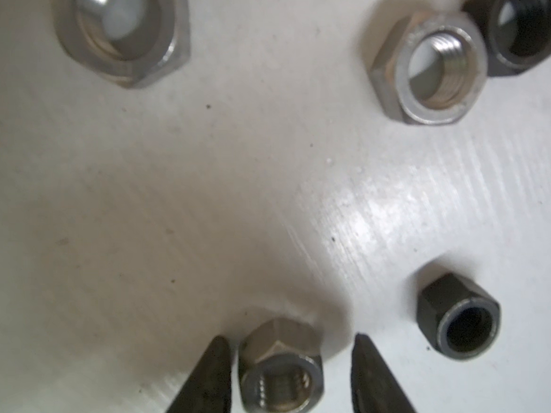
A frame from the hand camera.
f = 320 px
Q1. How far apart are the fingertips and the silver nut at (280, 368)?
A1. ~6 millimeters

